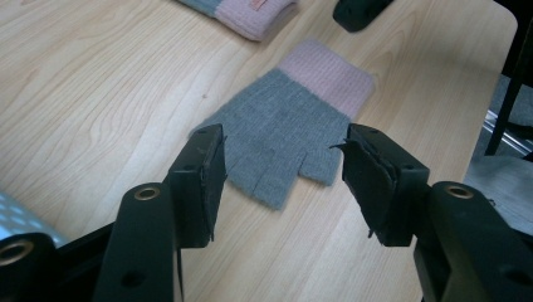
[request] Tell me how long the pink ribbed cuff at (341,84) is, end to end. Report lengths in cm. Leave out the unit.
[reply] 8.3
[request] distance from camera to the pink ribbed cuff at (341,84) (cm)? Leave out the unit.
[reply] 25.7
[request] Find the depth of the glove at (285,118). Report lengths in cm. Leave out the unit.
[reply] 23.3
